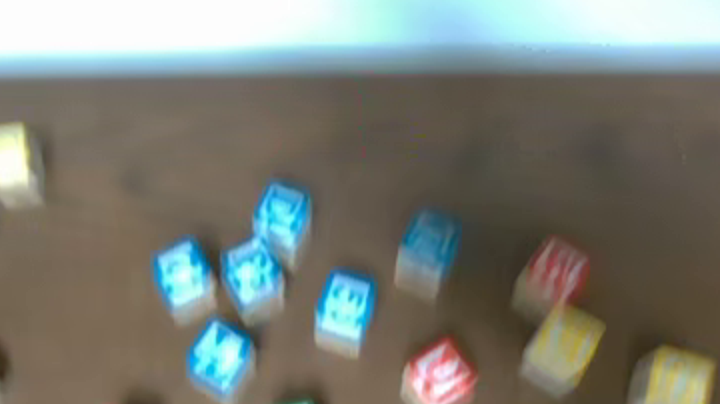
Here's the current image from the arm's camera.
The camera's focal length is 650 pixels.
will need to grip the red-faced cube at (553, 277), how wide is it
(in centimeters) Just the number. 3.2
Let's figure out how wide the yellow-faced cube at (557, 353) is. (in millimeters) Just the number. 33
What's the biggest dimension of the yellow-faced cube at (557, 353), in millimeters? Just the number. 53
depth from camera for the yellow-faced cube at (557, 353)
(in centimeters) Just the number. 37.4
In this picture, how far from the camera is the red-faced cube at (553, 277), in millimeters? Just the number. 388
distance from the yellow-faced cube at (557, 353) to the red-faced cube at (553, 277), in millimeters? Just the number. 46
